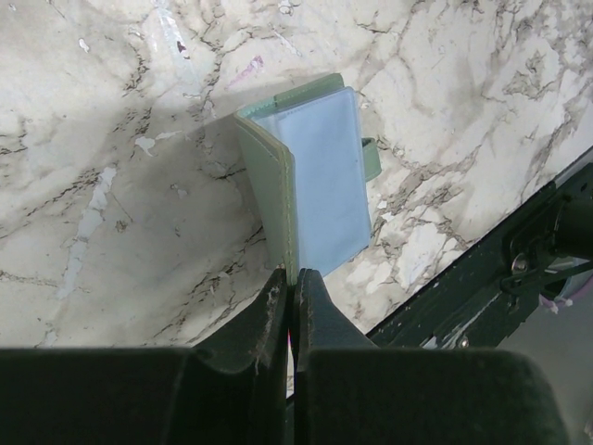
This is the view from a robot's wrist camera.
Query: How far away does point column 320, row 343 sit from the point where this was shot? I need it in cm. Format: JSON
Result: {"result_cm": 8.0}
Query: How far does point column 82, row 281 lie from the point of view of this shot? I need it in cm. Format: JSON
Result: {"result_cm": 17.8}
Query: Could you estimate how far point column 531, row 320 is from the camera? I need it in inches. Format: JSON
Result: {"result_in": 16.9}
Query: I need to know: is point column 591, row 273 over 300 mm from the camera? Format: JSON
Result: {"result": true}
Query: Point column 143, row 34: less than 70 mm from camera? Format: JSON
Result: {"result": false}
